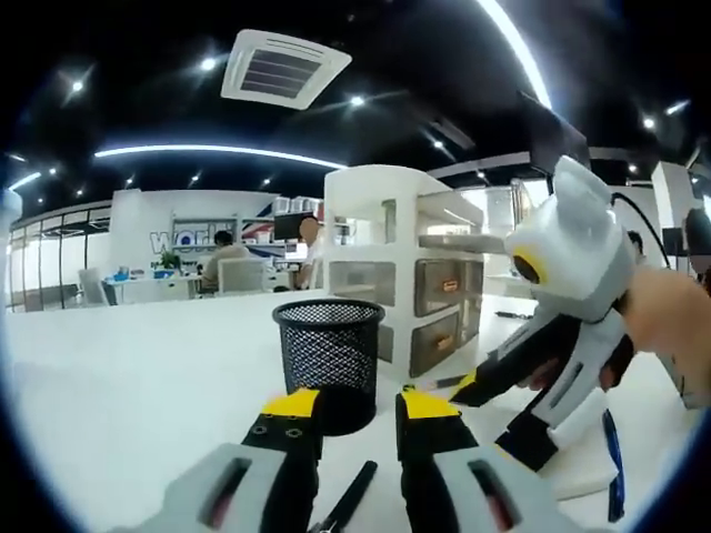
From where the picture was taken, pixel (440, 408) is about 84 millimetres away.
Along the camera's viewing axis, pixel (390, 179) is 237 millimetres out.
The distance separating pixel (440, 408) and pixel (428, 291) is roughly 165 millimetres.
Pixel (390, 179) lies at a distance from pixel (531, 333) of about 203 millimetres.
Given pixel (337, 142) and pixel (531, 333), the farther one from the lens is pixel (337, 142).
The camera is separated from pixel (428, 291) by 238 millimetres.
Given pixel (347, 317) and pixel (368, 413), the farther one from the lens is pixel (347, 317).
